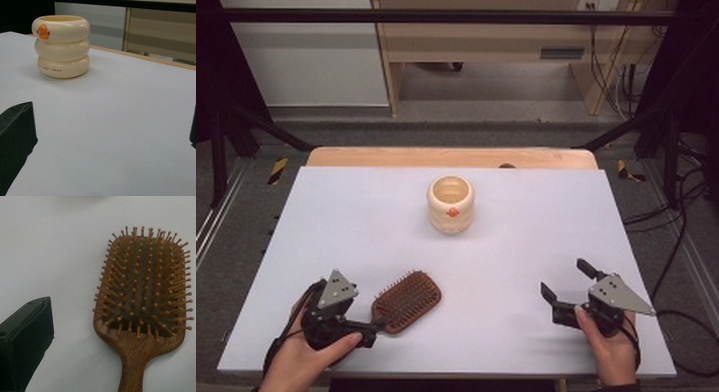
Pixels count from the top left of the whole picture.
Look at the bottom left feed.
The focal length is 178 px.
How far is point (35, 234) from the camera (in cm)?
23.1
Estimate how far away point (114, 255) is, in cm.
18.9
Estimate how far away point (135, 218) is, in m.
0.245
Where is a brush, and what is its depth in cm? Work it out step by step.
Position in the image: (143, 287)
Endpoints: (93, 311), (187, 306)
Apparent size = √((187 − 93)² + (311 − 306)²) = 94 px
Real size ≈ 8.7 cm
Distance from the camera = focal length × real size ÷ apparent size = 178 × 8.7 ÷ 94 = 16.5 cm
